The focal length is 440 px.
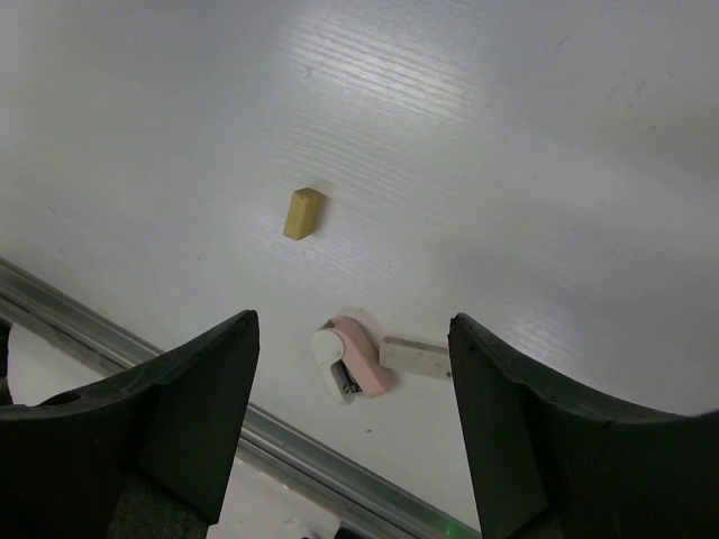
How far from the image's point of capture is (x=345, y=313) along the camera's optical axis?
0.33 metres

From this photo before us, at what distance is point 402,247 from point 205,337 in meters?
0.20

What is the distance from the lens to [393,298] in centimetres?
31.5

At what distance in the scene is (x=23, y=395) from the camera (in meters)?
0.50

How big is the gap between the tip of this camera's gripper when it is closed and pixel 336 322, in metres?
0.18

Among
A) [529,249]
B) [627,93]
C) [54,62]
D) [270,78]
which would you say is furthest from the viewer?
[54,62]

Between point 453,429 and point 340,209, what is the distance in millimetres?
184

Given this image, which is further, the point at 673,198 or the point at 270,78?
the point at 270,78

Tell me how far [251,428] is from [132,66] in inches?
12.53

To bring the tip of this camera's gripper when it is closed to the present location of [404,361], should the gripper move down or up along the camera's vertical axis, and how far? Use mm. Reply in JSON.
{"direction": "down", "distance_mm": 49}

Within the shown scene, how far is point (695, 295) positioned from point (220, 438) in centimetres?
26.7

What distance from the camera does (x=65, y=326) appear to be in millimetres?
451

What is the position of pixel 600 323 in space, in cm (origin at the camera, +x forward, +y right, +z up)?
(27.3, 14.4, -3.6)

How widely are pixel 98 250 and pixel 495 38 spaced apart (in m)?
0.37

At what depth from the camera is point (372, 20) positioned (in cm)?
26.5

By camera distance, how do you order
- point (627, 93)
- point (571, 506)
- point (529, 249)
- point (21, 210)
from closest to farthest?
point (571, 506), point (627, 93), point (529, 249), point (21, 210)

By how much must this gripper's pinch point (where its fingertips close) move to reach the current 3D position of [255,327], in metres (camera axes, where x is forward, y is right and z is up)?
(-0.003, -0.032, -0.001)

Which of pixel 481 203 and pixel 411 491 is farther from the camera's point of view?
pixel 411 491

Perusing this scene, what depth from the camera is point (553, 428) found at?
0.210 feet

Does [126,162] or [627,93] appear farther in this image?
[126,162]

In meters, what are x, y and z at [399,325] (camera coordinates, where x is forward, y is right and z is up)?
(0.320, 0.022, -0.043)

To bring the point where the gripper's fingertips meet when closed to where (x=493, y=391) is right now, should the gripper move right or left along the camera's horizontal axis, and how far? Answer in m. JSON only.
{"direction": "right", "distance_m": 0.033}

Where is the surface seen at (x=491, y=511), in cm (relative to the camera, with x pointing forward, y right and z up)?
(9.7, 2.7, -5.4)

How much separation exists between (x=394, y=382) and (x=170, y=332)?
0.21 meters

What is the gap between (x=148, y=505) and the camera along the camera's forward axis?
0.08 meters

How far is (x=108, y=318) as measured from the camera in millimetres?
424

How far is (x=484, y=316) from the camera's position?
0.30m
